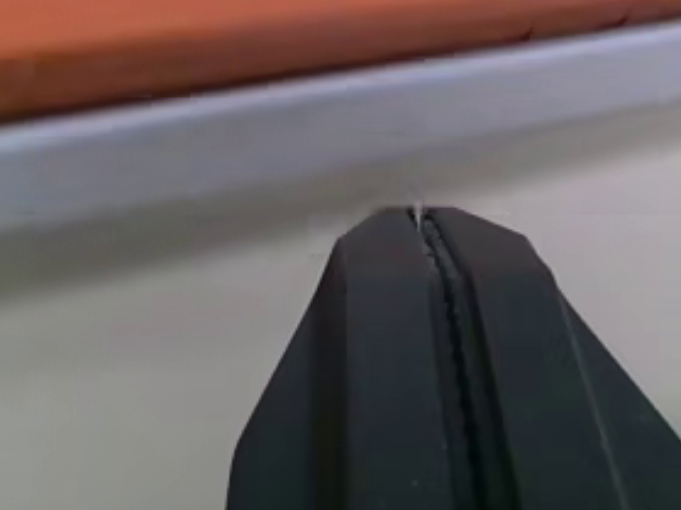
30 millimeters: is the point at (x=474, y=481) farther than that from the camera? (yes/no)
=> yes
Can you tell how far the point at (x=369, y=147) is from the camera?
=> about 13.2 centimeters
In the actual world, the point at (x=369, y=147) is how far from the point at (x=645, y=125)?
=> about 5.1 centimeters
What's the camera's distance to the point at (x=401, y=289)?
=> about 7.6 centimeters
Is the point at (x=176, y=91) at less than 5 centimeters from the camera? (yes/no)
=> no
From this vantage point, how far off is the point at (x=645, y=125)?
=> about 15.5 centimeters
